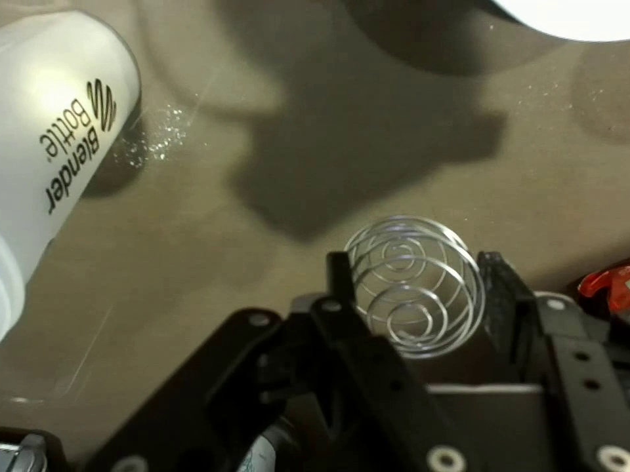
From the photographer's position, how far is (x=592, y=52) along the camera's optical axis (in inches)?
10.85

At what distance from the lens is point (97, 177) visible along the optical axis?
1.120 feet

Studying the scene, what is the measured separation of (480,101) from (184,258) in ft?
0.812

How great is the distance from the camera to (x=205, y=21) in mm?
273

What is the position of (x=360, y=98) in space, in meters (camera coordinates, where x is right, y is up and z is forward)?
(0.028, 0.086, 0.298)

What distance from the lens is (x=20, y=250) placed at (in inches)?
6.62

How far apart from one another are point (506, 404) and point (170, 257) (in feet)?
1.091

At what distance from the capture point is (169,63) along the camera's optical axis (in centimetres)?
28.9

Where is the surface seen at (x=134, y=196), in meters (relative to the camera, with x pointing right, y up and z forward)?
(-0.129, 0.028, 0.351)

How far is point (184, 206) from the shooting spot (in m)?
0.355

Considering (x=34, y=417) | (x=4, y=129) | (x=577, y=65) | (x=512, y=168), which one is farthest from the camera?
(x=34, y=417)

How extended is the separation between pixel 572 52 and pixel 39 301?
447mm

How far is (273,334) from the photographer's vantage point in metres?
0.114

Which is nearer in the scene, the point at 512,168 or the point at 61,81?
the point at 61,81

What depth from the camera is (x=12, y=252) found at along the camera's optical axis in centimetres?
16.2

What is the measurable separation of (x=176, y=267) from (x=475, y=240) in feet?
0.783

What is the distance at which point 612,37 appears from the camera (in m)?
0.206

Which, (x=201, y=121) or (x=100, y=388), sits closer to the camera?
(x=201, y=121)

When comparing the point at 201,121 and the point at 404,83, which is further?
the point at 201,121

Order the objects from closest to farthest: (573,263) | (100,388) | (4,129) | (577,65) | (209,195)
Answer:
(4,129)
(577,65)
(209,195)
(573,263)
(100,388)

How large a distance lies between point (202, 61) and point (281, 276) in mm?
180

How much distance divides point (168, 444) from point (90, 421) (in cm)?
54.9

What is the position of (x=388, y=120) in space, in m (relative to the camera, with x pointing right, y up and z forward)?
(0.047, 0.074, 0.307)
